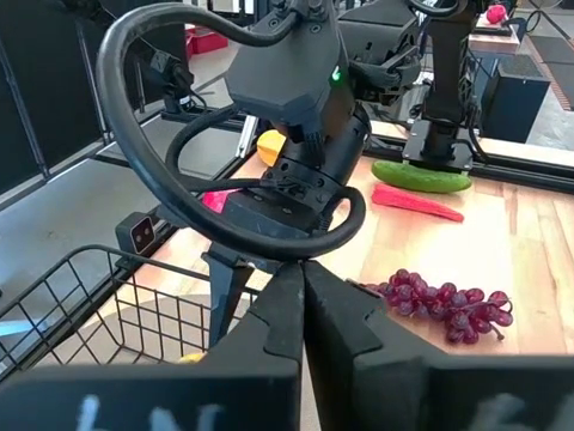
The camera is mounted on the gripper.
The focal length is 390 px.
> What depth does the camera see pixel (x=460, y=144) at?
It's roughly 78.8 centimeters from the lens.
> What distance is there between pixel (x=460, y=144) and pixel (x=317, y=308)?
Around 80.2 centimeters, point to point.
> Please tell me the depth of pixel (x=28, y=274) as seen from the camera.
Maybe 165.2 centimeters.
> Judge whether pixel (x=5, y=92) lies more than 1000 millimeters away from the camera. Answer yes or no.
yes
